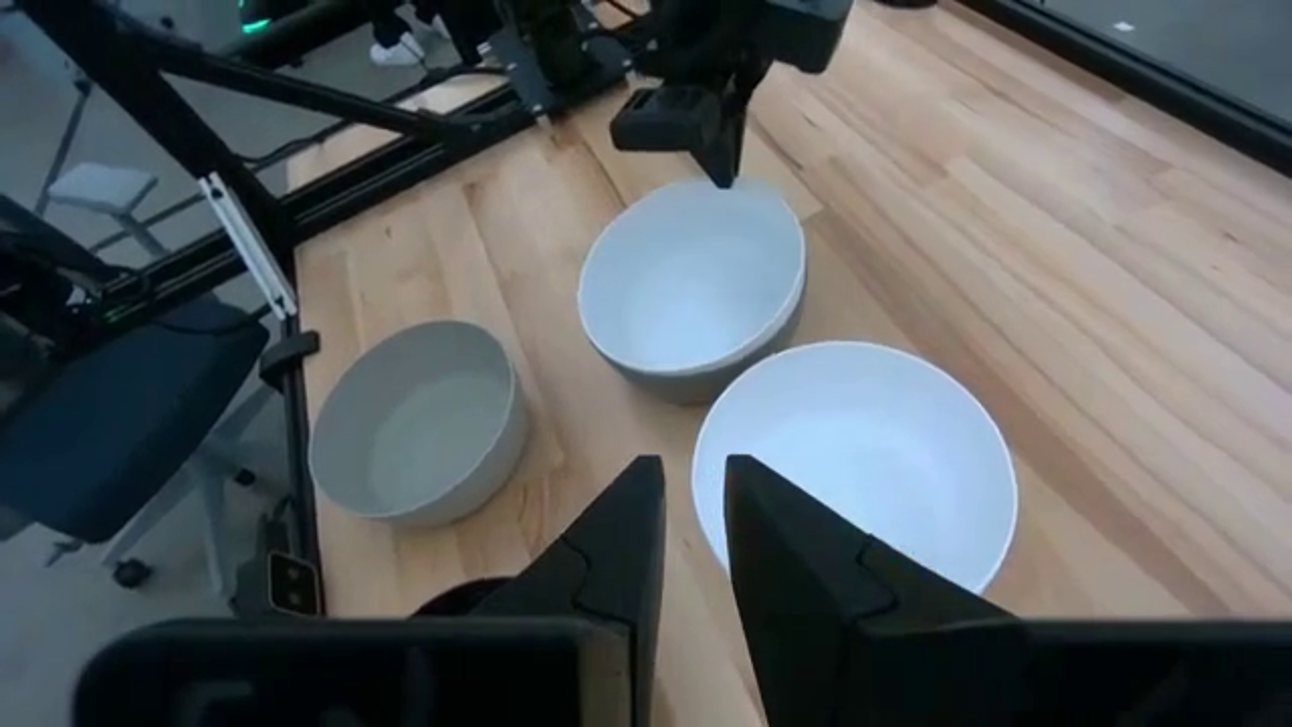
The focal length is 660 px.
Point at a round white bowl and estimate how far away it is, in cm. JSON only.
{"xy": [854, 417], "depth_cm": 40.0}
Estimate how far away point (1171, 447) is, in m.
0.37
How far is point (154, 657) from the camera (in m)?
0.04
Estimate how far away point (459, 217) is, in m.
0.68
